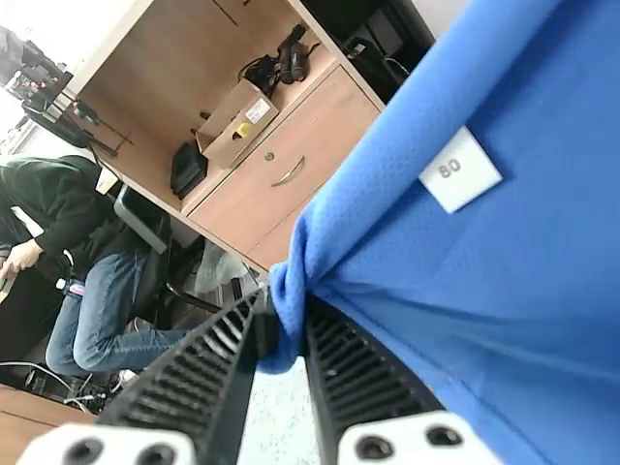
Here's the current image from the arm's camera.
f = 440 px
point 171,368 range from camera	9.5 centimeters.
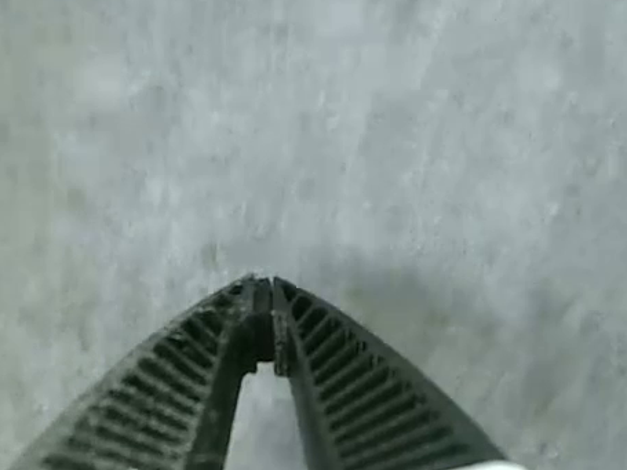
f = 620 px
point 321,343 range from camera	11.8 centimeters.
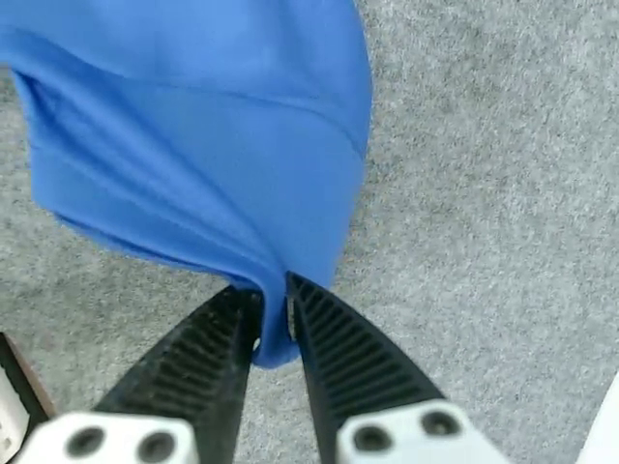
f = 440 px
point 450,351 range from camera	28.4 centimeters.
